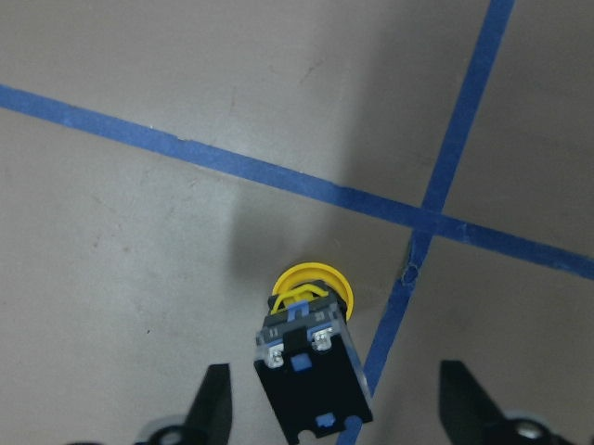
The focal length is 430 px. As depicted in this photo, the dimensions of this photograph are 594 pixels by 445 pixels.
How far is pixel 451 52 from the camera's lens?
0.186 meters

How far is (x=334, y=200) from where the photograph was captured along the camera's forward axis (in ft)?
0.656

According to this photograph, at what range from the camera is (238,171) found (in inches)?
7.78

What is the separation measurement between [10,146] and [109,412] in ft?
0.466

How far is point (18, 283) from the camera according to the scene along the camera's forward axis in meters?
0.210

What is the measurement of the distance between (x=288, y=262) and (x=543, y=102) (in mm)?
136

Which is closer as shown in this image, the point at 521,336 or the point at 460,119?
the point at 460,119

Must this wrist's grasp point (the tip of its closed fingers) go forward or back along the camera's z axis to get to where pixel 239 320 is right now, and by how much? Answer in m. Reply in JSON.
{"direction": "forward", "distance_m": 0.054}

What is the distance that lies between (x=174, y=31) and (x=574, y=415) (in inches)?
10.83

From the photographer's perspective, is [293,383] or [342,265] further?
[342,265]

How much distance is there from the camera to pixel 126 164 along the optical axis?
19.7 cm

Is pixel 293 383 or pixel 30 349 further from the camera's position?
pixel 30 349

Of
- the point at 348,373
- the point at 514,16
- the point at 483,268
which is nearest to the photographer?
the point at 348,373

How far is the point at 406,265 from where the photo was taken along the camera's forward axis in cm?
20.7

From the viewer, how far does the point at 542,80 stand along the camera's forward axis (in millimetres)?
188

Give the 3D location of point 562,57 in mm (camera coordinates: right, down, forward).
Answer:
(114, -72, 186)

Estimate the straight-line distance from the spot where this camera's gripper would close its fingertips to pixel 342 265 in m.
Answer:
0.060

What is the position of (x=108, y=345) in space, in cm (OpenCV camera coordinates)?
(-9.8, 6.3, 21.7)

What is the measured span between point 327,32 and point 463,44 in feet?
0.194

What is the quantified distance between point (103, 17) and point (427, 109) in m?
0.146

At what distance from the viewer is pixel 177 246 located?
206mm

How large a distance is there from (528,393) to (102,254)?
0.227 metres

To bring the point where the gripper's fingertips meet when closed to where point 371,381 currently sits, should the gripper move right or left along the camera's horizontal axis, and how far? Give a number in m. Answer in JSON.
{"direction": "right", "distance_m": 0.024}

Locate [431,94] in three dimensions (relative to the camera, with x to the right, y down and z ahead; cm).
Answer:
(5.7, -5.7, 19.0)

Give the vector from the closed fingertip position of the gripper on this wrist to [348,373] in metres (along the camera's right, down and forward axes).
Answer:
(0.003, -0.011, -0.025)

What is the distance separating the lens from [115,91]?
19.0cm

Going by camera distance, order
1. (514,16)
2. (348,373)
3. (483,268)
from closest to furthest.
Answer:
(348,373), (514,16), (483,268)
